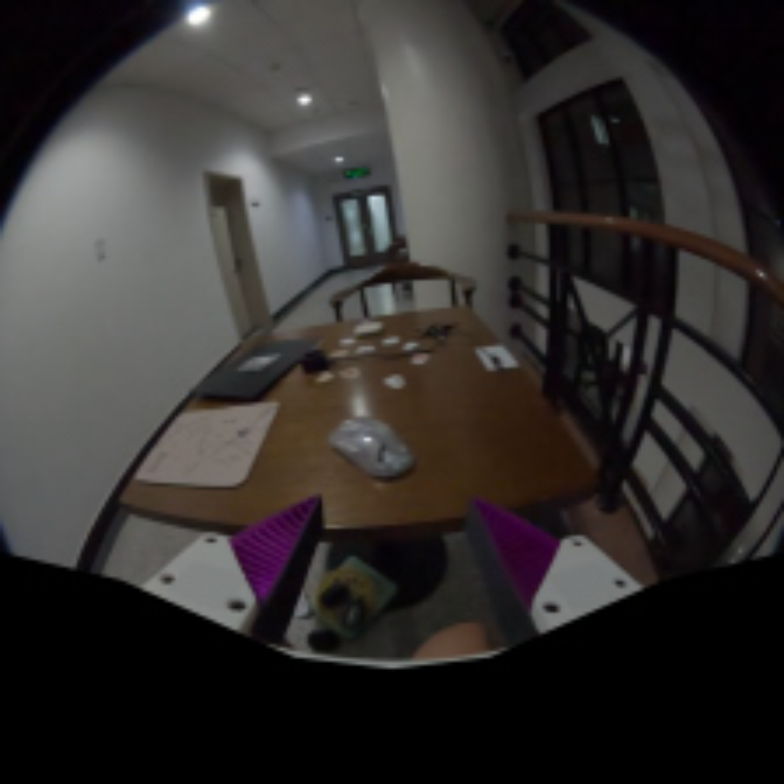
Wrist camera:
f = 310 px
Q: The light grey mouse located at (x=376, y=449) width? Tell me briefly.
A: The light grey mouse located at (x=376, y=449): about 5.6 cm.
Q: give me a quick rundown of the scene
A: A wooden table stands in an indoor hallway with a computer mouse, a flat dark item, a pale sheet and lots of small light pieces on it. A chair is at the far end, with a white wall on the left and a dark metal railing with a wooden handrail on the right. Two purple-ridged gripper fingers show at the bottom.
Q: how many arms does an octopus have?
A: An octopus has eight arms.
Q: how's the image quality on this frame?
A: It's dim and a bit soft, with heavy fisheye distortion and black borders.
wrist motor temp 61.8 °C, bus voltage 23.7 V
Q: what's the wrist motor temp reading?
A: The wrist motor temp is 61.8 °C.
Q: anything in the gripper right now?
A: No, it's empty
